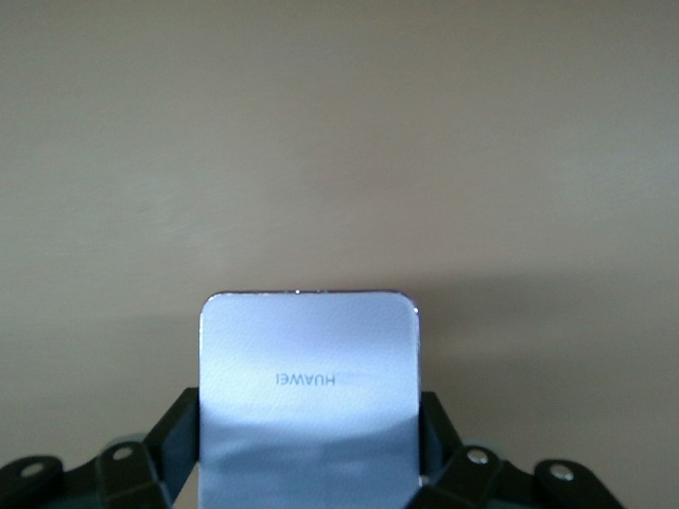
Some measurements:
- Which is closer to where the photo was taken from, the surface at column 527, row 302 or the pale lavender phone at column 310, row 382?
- The pale lavender phone at column 310, row 382 is in front.
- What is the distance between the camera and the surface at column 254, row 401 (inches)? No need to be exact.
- 5 in, roughly.
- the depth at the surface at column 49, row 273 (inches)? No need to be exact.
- Close to 9 in.
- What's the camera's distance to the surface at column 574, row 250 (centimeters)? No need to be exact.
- It's roughly 25 cm from the lens.
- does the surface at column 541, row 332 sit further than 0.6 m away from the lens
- No
